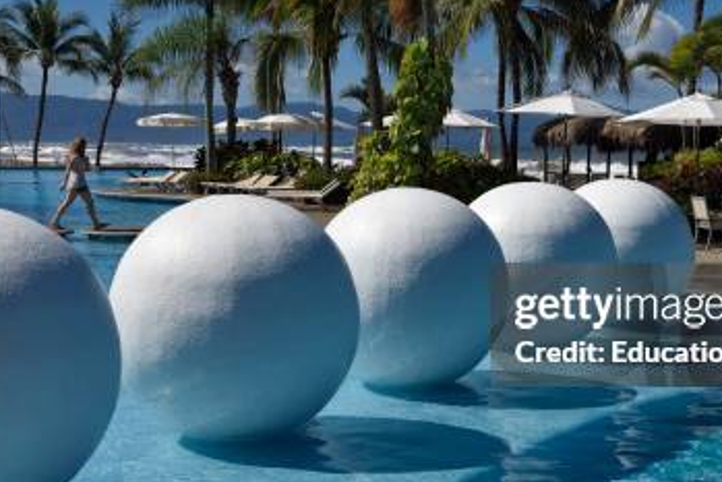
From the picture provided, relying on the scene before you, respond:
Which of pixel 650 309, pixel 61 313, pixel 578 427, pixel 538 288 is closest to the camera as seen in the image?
pixel 61 313

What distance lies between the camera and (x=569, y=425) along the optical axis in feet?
26.5

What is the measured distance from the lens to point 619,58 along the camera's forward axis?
119ft

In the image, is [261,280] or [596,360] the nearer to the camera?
[261,280]

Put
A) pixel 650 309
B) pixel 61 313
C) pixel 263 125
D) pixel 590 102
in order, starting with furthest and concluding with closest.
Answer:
pixel 263 125
pixel 590 102
pixel 650 309
pixel 61 313

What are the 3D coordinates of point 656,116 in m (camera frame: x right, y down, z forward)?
(5.86, -2.46, 21.49)

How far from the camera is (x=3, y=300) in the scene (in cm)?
497

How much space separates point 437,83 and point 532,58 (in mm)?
14948

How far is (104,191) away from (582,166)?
4167 cm

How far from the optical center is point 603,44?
35.3 meters

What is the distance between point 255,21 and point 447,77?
16203mm

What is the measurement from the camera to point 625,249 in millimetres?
11310

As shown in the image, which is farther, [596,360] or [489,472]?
[596,360]

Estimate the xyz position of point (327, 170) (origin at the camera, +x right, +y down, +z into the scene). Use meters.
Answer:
(-0.99, -2.10, 32.61)

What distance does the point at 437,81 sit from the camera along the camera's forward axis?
21626mm

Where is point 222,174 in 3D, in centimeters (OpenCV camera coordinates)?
(-468, -224, 3700)

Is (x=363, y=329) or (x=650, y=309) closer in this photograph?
(x=363, y=329)

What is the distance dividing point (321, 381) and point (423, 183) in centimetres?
1500

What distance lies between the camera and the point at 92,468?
6829mm

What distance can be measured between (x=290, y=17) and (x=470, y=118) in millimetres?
6935

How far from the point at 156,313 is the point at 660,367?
532cm

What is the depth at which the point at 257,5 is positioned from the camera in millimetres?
34426

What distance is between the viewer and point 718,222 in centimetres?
1777
